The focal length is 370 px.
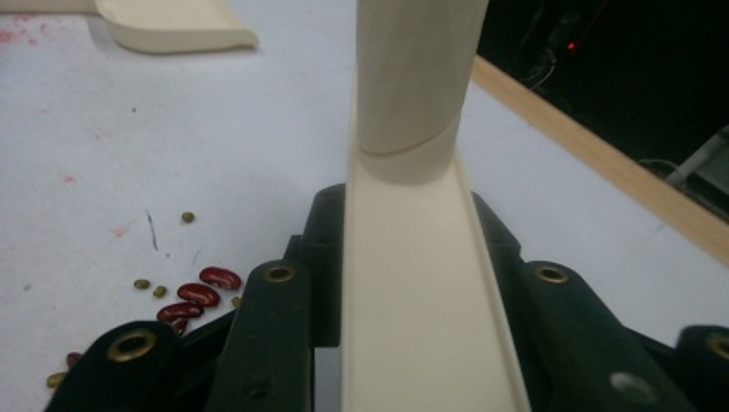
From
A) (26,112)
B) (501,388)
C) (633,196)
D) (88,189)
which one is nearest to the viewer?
(501,388)

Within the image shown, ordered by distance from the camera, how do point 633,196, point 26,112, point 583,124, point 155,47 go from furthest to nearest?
point 583,124, point 633,196, point 155,47, point 26,112

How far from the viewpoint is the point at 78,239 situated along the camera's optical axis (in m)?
0.159

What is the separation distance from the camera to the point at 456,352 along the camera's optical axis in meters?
0.066

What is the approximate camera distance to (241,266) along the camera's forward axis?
16.6 cm

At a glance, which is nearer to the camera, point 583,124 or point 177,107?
point 177,107

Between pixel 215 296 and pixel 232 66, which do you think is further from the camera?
pixel 232 66

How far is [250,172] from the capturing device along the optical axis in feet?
0.679

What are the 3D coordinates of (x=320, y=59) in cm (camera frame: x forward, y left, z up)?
(31.6, 3.6, 12.6)

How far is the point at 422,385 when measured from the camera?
0.063 meters

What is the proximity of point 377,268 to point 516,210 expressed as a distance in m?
0.179

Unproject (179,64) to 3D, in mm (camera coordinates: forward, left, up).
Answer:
(266, 131, 103)

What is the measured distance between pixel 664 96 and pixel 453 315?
1.641 m

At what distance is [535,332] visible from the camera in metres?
0.063

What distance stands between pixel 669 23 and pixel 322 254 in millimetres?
1695

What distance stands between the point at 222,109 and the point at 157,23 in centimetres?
12.6

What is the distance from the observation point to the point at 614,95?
1.430 meters

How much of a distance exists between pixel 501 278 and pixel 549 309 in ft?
0.052

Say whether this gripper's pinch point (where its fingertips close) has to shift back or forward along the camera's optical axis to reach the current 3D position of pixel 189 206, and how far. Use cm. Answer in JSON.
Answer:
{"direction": "forward", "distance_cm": 7.0}

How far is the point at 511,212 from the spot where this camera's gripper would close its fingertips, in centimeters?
14.4

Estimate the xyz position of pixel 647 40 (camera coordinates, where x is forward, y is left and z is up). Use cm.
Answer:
(131.7, -101.2, 59.4)

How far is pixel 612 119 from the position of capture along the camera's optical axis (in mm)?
1444

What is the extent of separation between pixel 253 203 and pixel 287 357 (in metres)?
0.147

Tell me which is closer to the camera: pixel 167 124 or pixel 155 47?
pixel 167 124

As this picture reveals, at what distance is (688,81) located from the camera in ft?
3.991

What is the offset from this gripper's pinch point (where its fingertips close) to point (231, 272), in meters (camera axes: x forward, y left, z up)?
(0.048, 0.066, -0.020)

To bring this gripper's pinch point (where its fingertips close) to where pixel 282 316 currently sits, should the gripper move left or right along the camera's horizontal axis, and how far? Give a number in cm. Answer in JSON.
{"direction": "left", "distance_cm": 2.2}
